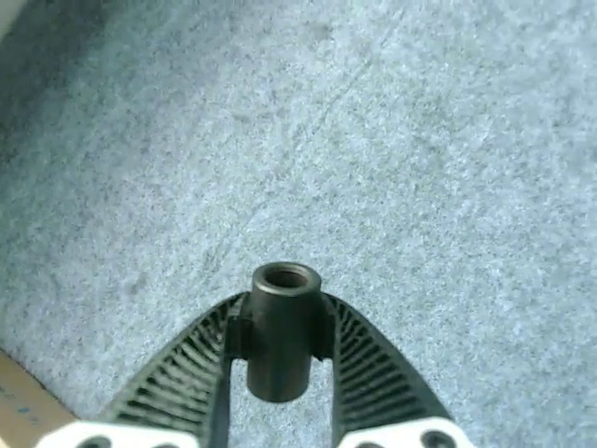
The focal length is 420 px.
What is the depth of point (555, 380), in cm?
18.9
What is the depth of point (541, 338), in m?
0.19
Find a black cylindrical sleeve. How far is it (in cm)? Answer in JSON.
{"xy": [282, 329], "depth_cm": 11.1}
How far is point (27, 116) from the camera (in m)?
0.33
